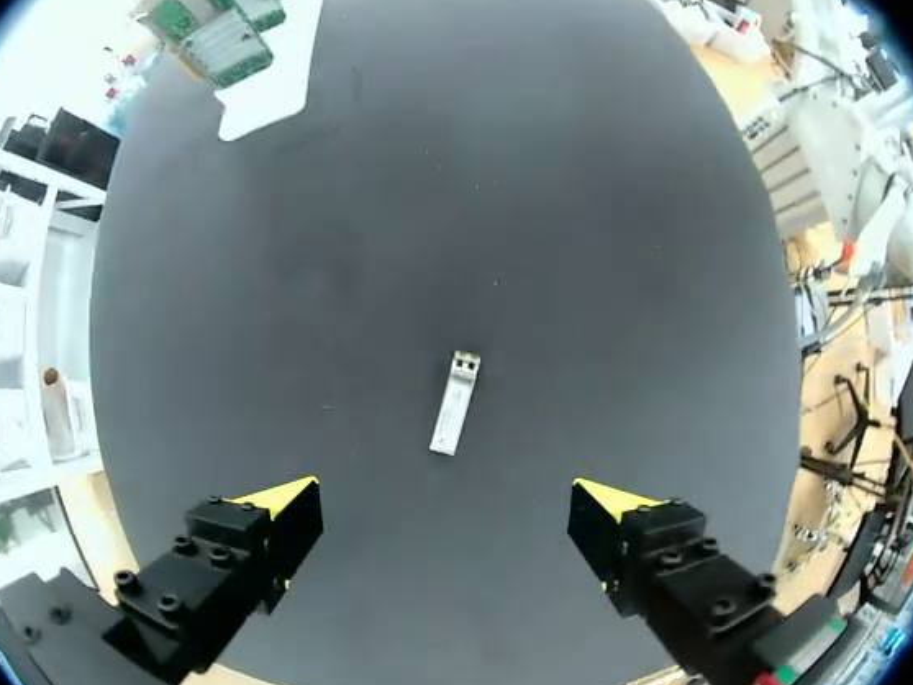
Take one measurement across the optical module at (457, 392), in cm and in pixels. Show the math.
Actual span ≈ 5.7 cm
Opposite edges: (442, 452), (468, 352)
Span in the image = sqrt((468 - 442)^2 + (452 - 352)^2) = 103 px
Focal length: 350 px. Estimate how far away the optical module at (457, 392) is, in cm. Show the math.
Depth = focal length * actual span / span in the image = 350 * 5.7 / 103 = 19.4 cm
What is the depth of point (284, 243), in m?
0.201
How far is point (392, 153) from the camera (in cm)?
19.6
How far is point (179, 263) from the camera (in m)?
0.210
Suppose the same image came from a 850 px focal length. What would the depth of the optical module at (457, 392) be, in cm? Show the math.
Depth = focal length * actual span / span in the image = 850 * 5.7 / 103 = 47.0 cm
